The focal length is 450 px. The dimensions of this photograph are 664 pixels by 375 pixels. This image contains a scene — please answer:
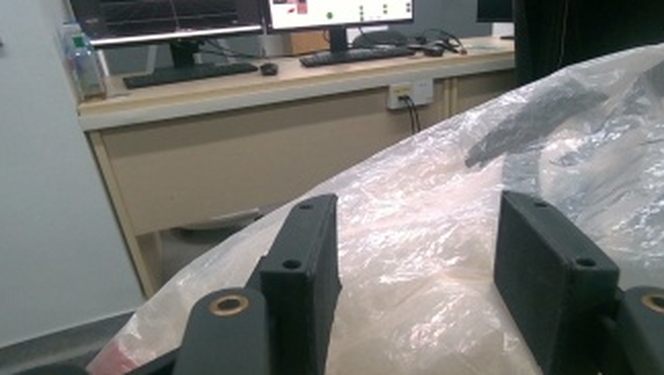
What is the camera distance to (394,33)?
2017 millimetres

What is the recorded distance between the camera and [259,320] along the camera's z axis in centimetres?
6.4

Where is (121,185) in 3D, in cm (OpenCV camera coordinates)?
(-61.8, -0.4, 138.1)

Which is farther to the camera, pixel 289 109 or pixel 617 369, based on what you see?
pixel 289 109

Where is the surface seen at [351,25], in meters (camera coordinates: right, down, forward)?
(0.081, -0.639, 1.785)

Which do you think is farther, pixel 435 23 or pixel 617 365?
pixel 435 23

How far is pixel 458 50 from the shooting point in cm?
168.3

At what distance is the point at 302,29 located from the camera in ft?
5.712

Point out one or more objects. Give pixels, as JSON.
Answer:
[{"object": "film", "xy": [554, 164]}]

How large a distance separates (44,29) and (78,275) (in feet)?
2.276

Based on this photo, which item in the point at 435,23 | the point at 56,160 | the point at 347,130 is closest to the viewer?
the point at 56,160

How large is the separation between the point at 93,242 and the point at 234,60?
2.689 ft

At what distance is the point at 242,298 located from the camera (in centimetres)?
7.1

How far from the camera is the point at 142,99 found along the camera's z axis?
1338 millimetres

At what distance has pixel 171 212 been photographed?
1.457 metres

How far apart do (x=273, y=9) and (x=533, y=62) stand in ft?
3.096

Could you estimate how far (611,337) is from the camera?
6.6 centimetres

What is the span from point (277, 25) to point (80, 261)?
3.413ft
